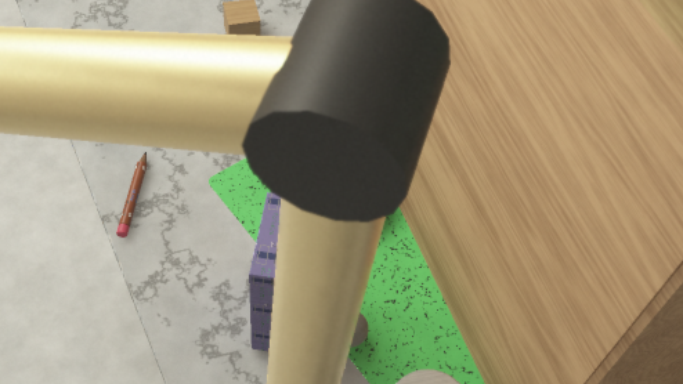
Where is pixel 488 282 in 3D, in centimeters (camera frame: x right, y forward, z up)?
(15.6, 90.2, -9.5)

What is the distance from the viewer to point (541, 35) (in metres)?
0.672

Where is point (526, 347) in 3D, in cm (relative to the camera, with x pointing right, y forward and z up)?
(18.5, 85.5, -15.5)

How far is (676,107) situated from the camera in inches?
21.24

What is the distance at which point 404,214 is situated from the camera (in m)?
1.107

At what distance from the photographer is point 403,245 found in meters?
1.086

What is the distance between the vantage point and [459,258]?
963mm

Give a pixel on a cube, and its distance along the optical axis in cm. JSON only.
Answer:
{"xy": [242, 18], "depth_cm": 122.6}

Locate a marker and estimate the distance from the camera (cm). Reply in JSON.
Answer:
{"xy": [132, 198], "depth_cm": 108.2}

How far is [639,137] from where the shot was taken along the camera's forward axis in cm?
58.5

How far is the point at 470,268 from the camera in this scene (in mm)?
939

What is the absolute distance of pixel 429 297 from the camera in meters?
1.047
